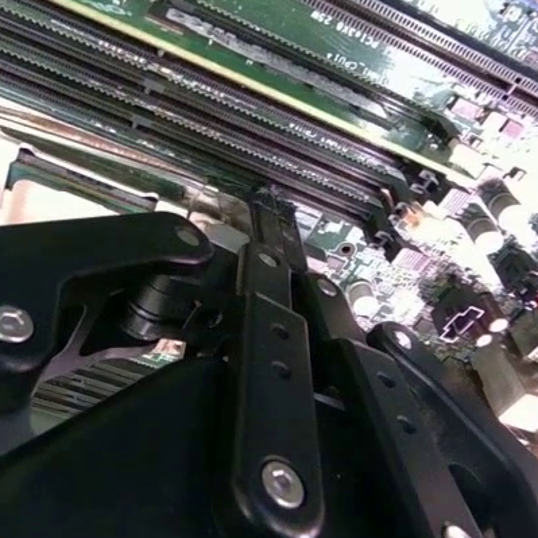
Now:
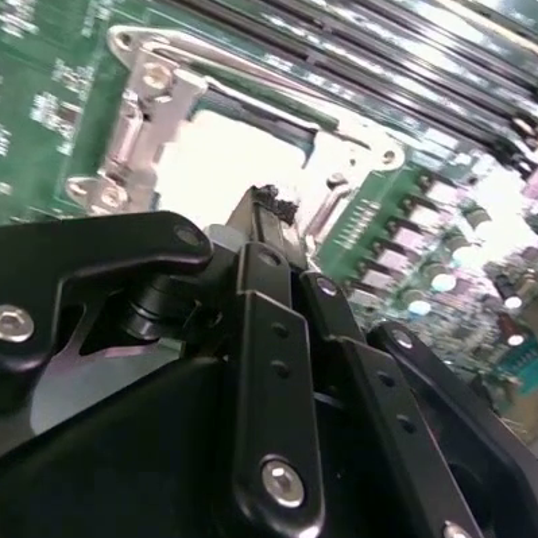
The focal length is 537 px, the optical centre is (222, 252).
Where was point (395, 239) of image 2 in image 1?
hidden
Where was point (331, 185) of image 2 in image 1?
hidden
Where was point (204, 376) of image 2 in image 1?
on the gripper
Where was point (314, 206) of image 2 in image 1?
hidden
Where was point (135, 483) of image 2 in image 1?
on the gripper
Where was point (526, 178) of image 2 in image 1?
[389, 259]
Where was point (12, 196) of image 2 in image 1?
out of view
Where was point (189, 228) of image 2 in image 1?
on the gripper
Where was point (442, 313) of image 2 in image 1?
hidden
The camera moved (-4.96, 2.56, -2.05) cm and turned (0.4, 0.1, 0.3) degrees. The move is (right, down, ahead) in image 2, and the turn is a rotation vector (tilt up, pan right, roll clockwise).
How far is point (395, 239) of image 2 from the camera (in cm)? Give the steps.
Match in image 1: hidden, so can't triangulate
Estimated depth ≈ 19.3 cm
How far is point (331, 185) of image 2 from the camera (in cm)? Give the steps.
Match in image 1: hidden, so can't triangulate
Estimated depth ≈ 18.3 cm
